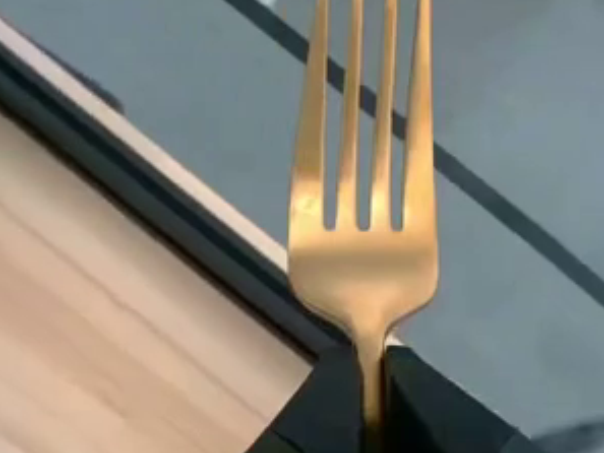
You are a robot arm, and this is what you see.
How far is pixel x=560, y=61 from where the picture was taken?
1.93 meters

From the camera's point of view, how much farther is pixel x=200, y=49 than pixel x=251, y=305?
1.20 meters

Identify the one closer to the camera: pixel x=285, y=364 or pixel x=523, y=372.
Pixel x=285, y=364

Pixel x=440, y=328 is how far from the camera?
1.37 meters

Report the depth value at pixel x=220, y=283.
0.31 meters

